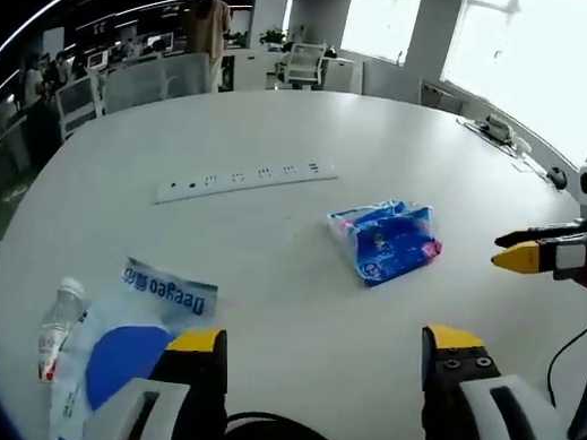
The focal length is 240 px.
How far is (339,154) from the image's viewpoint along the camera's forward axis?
44.4 cm

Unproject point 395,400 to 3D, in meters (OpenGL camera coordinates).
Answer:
(0.080, -0.153, -0.145)

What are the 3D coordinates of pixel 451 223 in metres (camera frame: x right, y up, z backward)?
(0.253, -0.004, -0.324)

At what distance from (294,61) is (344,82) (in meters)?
0.771

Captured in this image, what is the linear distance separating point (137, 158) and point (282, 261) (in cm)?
36.7

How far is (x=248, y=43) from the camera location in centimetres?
417.0

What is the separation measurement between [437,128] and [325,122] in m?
0.500

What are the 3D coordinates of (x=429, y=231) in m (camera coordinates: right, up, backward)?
(0.178, -0.014, -0.279)

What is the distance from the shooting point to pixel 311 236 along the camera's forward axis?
0.920 feet

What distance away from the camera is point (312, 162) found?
1.345 feet

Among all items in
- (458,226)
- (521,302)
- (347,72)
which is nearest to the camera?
(521,302)

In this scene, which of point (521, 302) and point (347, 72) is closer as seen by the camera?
point (521, 302)

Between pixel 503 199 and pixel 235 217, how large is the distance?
1.980ft

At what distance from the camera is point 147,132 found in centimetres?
47.7

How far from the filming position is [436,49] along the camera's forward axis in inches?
70.60

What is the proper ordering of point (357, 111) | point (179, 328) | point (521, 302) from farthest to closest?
point (357, 111), point (521, 302), point (179, 328)

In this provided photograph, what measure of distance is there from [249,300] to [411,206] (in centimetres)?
28.0

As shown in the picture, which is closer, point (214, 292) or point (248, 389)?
point (248, 389)

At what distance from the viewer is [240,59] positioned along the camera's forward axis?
2.344m

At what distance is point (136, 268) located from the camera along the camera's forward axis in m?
0.189

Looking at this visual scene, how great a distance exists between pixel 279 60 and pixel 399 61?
5.137 feet

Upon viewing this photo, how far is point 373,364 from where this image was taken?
0.564ft

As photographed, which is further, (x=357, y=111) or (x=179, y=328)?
(x=357, y=111)
